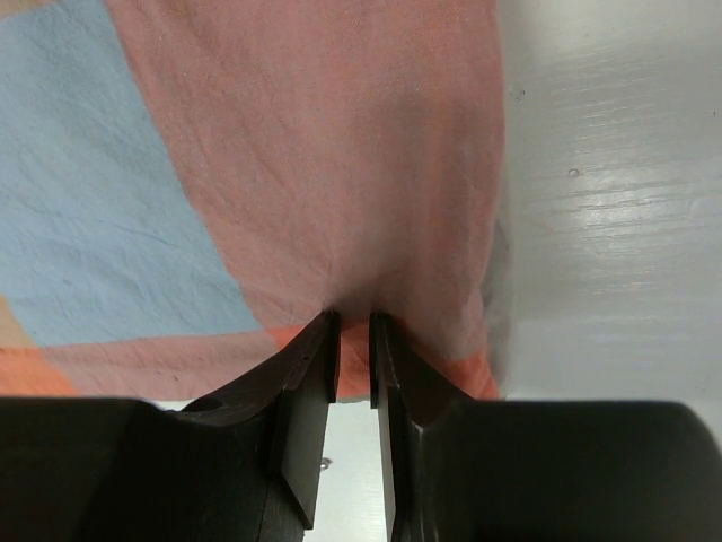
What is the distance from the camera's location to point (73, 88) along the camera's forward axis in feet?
0.391

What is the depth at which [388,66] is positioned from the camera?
3.97 inches

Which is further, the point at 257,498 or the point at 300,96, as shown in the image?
the point at 300,96

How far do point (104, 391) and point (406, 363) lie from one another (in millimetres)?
156

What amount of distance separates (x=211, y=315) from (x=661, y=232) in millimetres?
140

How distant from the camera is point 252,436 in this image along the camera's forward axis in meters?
0.063

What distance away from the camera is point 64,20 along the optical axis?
0.109 metres

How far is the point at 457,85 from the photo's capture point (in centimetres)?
10.1

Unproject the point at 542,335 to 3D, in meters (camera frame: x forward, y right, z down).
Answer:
(0.139, 0.054, 0.021)

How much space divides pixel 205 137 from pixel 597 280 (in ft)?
0.378

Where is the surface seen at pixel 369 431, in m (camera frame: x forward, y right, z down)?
(0.185, -0.001, 0.069)

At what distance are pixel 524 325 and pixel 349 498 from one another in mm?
140

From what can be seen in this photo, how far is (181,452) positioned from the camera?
0.046 metres

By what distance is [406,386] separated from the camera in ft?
0.284

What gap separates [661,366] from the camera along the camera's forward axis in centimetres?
13.5

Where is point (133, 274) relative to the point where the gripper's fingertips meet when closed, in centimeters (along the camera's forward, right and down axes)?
(0.1, -7.5, -1.7)

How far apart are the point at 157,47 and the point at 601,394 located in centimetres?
16.7

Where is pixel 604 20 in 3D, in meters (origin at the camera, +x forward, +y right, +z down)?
(0.091, 0.048, -0.051)

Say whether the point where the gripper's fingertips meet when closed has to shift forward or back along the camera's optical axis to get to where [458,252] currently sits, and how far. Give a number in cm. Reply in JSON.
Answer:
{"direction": "back", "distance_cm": 2.6}

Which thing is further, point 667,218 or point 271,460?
point 667,218

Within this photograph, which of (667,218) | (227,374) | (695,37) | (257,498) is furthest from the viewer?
(227,374)

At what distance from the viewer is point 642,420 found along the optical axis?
3.3cm

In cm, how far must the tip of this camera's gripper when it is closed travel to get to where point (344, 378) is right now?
2.6

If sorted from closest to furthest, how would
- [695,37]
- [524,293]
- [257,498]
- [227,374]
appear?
[257,498] < [695,37] < [524,293] < [227,374]

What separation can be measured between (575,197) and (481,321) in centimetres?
4.5

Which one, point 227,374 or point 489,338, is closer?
point 489,338

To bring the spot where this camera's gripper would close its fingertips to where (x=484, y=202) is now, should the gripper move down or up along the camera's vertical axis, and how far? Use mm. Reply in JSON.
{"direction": "up", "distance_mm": 36}
